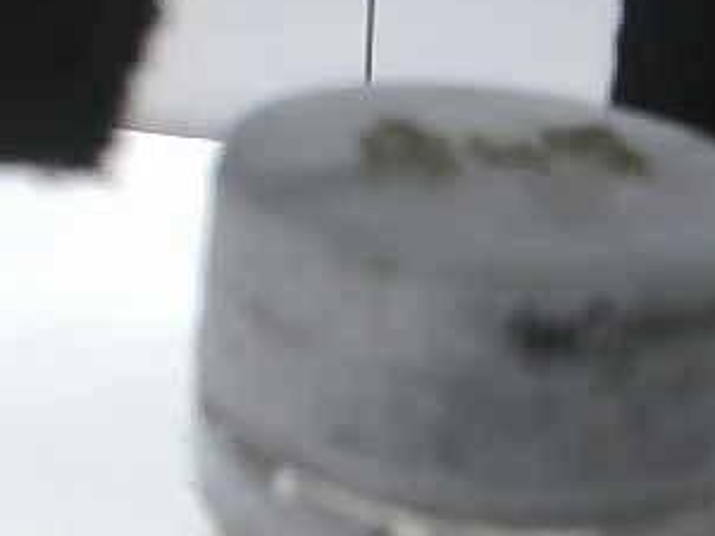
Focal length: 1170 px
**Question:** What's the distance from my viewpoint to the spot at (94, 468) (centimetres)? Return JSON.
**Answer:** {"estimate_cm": 36.4}

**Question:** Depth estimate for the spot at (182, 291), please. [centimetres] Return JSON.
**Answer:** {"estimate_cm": 47.6}

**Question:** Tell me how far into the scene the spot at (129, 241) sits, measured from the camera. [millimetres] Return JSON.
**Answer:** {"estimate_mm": 516}

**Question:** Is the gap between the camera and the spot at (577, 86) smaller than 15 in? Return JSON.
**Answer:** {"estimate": false}

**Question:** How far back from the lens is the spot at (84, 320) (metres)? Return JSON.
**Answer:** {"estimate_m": 0.450}

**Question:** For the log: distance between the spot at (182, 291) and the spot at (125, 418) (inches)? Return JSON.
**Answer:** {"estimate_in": 3.7}

